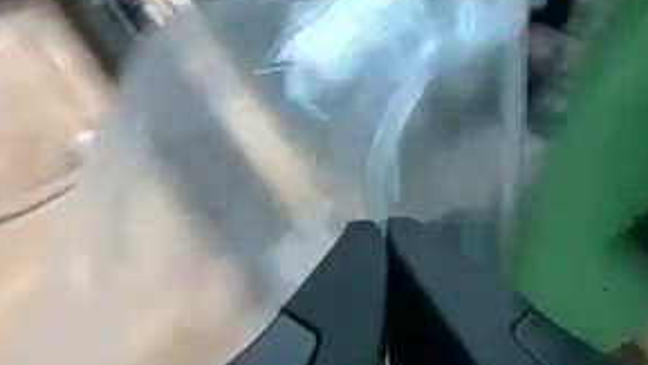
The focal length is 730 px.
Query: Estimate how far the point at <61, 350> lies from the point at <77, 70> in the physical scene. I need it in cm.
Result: approx. 23.0 cm
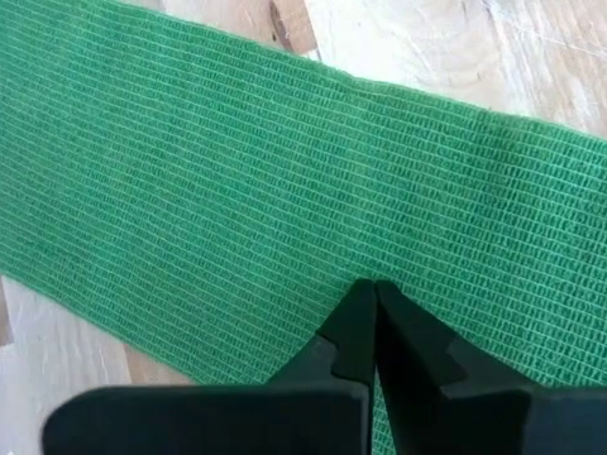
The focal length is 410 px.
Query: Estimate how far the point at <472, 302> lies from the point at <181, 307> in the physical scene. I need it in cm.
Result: approx. 8.0 cm
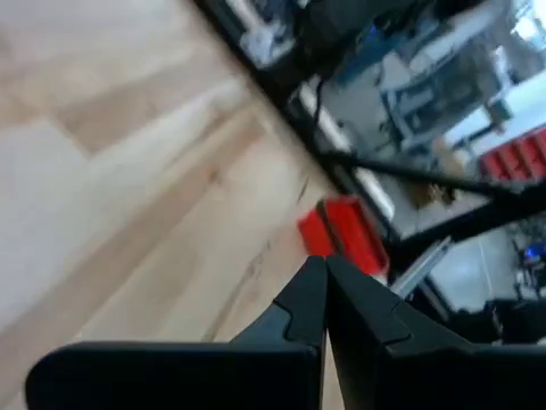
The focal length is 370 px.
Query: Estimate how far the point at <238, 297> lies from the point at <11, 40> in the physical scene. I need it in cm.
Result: approx. 28.1 cm
